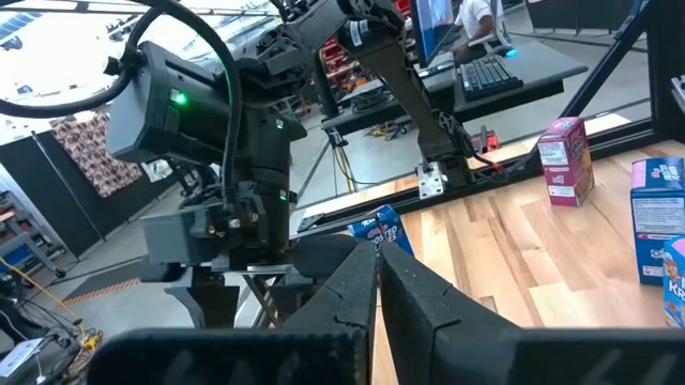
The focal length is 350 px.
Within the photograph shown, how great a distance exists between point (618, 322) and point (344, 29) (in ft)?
1.581

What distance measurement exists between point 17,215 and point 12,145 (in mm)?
883

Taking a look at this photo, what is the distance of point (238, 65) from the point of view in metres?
0.267

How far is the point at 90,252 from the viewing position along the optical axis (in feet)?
16.328

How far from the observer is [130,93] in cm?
22.4

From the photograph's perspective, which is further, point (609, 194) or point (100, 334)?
point (100, 334)

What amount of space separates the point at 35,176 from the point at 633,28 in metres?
5.948

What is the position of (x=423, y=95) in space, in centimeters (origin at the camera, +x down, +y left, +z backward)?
(-16.5, -12.8, -56.9)

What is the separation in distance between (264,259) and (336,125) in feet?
3.203

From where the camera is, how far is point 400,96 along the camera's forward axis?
0.569 m

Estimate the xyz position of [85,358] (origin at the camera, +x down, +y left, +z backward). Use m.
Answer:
(1.167, 1.864, -2.453)

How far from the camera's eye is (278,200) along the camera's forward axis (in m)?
0.269

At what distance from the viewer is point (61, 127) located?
4817mm

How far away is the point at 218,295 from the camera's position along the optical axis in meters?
0.283

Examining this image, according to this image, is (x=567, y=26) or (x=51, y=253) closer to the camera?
(x=51, y=253)

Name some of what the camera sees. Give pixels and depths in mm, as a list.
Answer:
- keyboard (491, 73): 1118 mm

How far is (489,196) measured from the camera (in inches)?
26.34

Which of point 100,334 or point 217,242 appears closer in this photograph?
point 217,242
